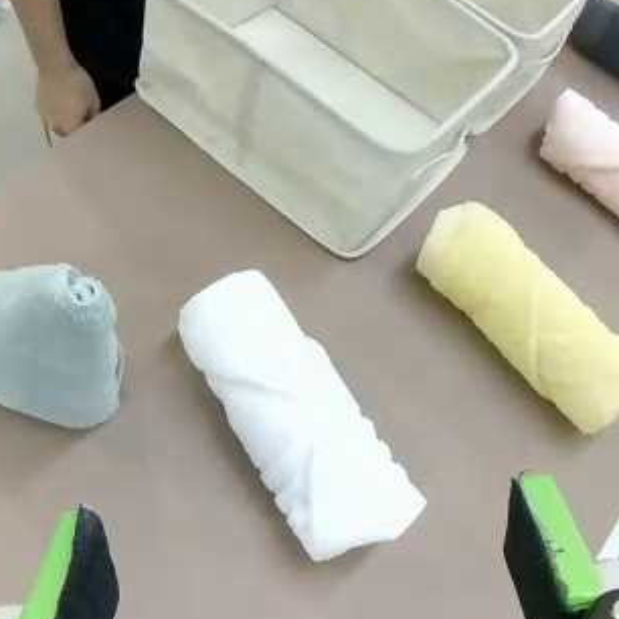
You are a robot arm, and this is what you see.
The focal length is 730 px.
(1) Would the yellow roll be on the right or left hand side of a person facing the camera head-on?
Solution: Left
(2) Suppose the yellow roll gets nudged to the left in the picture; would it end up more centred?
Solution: Yes
